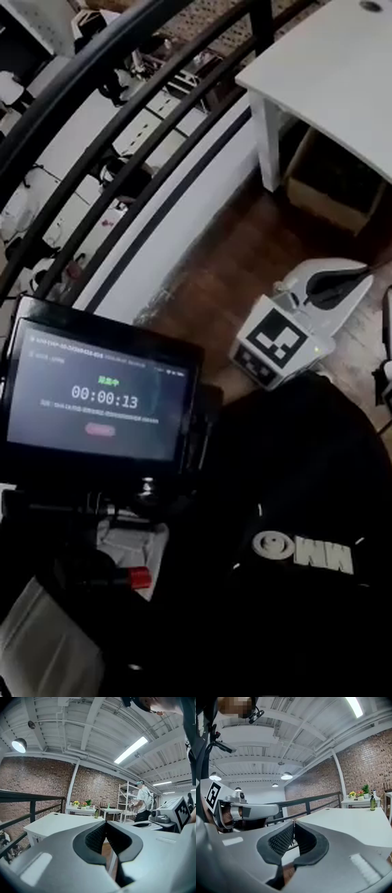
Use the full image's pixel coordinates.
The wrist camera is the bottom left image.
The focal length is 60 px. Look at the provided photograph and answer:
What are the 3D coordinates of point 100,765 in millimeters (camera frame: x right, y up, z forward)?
(105, 1292, 2342)

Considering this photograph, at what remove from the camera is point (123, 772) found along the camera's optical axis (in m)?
2.373

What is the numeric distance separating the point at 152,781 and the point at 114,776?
320.1 cm

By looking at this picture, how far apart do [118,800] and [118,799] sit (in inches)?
1.65

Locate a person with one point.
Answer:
[142, 804]

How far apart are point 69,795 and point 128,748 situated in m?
2.125

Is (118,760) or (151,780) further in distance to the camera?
(151,780)

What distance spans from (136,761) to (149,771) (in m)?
1.374

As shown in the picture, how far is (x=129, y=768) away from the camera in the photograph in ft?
8.085

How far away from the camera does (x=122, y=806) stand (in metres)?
2.561

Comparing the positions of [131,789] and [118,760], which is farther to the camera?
[131,789]

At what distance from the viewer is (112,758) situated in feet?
6.903

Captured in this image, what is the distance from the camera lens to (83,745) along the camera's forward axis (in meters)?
1.427

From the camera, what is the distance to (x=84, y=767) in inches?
83.97

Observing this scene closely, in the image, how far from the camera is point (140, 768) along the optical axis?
7.399 feet

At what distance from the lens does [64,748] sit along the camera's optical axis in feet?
5.104

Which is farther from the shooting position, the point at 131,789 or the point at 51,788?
the point at 131,789

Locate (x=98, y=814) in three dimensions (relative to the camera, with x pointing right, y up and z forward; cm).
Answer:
(0.0, -29.1, 83.2)
